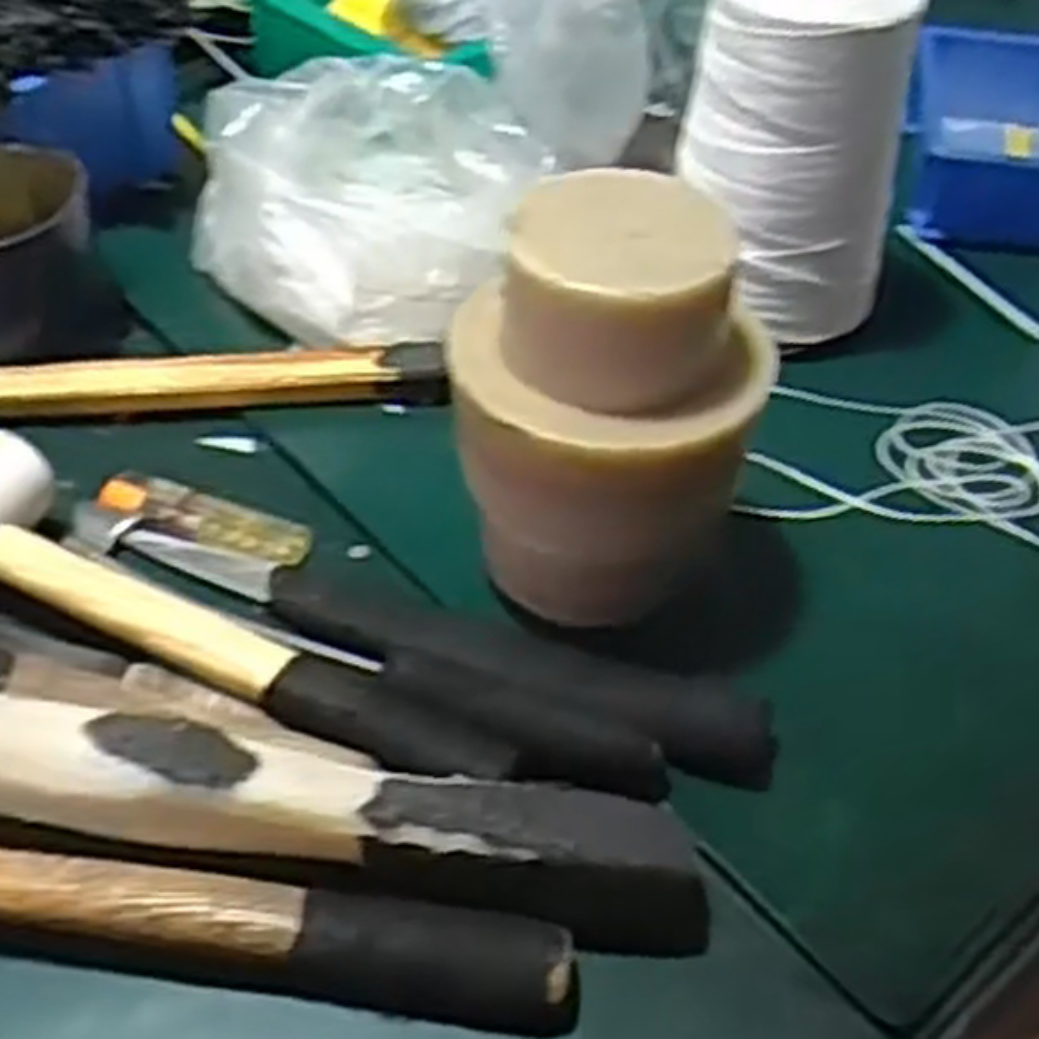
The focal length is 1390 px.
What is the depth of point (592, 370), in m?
0.445
